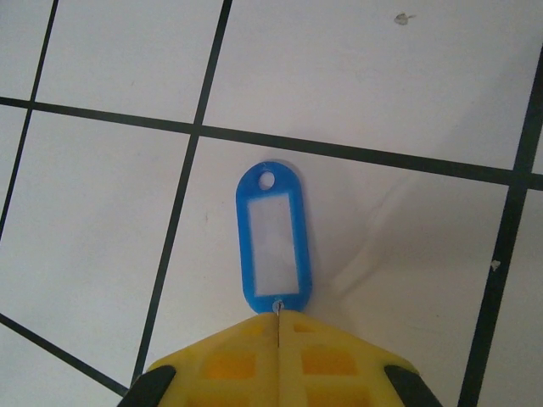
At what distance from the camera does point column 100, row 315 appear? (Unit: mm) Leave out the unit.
131
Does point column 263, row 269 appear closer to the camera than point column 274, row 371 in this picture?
No.
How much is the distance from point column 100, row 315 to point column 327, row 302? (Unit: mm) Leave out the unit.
91
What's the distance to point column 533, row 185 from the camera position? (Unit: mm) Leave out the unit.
82
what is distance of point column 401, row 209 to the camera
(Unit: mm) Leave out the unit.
92
